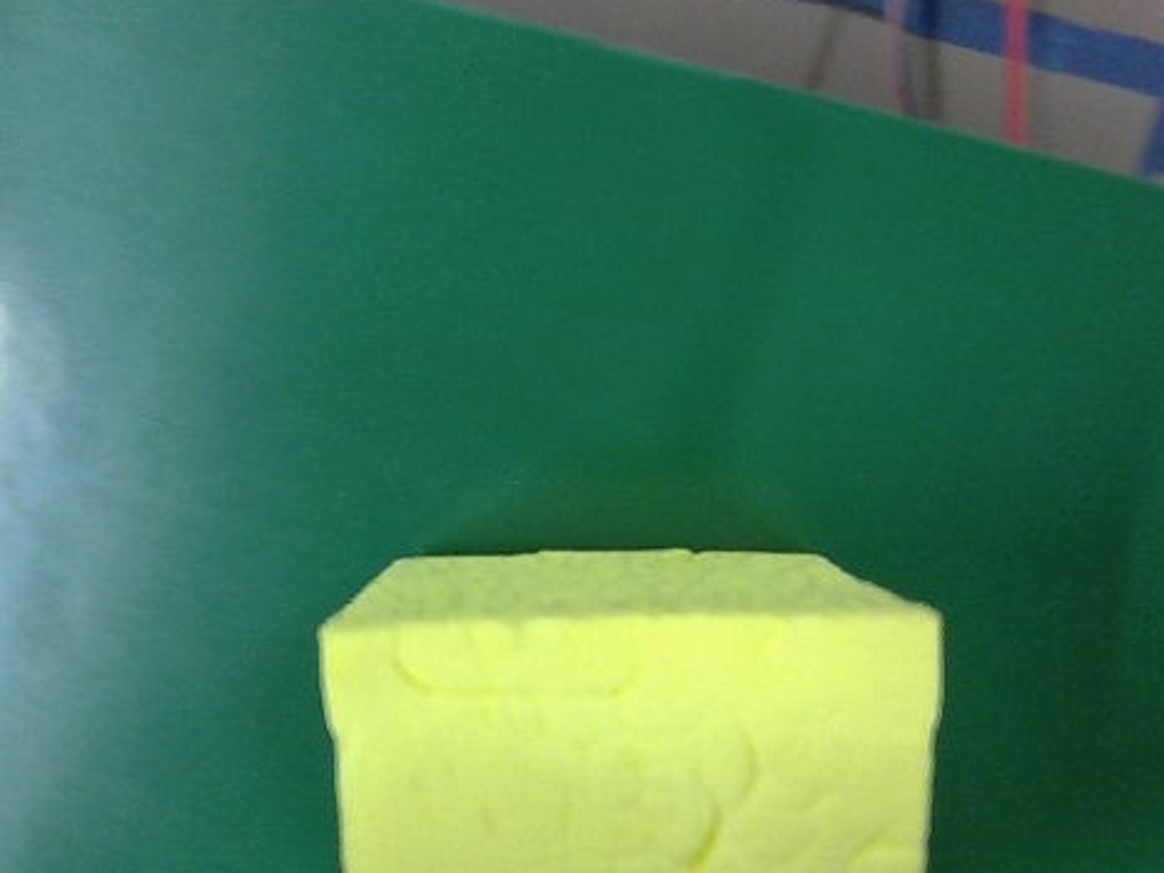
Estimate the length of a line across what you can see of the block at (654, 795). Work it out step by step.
Actual span ~ 6.0 cm
Endpoints: (337, 795), (930, 795)
Span in pixels = 930 - 337 = 593 px
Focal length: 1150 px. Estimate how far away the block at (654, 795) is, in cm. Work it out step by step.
Distance from the camera = focal length * actual span / span in pixels = 1150 * 6.0 / 593 = 11.6 cm
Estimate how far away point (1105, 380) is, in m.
0.161
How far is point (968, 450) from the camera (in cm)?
16.3
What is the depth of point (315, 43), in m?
0.165
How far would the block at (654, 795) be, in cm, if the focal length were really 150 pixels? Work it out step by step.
Distance from the camera = focal length * actual span / span in pixels = 150 * 6.0 / 593 = 1.5 cm
